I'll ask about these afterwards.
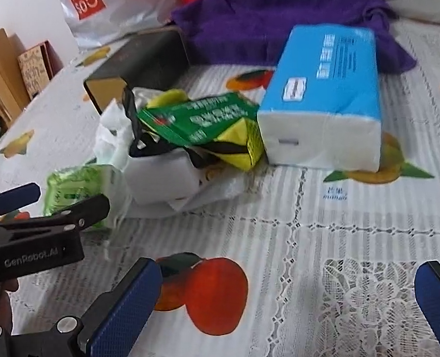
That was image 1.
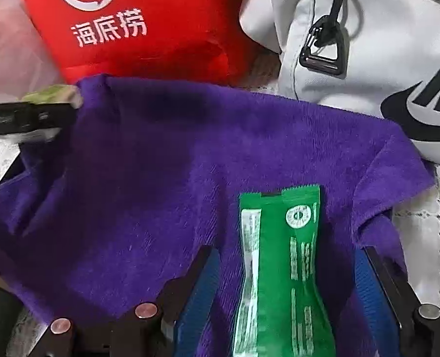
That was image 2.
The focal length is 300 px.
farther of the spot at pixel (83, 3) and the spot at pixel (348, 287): the spot at pixel (83, 3)
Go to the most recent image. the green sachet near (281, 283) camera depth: 15.8 cm
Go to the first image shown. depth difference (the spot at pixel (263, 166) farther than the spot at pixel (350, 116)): 6.2 cm
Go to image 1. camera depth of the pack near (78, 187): 23.9 cm
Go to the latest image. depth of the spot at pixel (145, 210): 22.3 cm
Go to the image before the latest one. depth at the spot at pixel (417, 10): 35.7 cm
